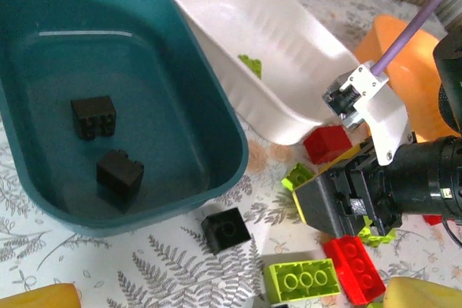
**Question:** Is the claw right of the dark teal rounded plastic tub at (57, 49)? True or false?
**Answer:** True

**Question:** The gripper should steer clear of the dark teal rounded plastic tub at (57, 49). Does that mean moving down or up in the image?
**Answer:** Down

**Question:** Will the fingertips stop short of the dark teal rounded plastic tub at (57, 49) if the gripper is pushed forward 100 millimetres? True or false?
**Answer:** True

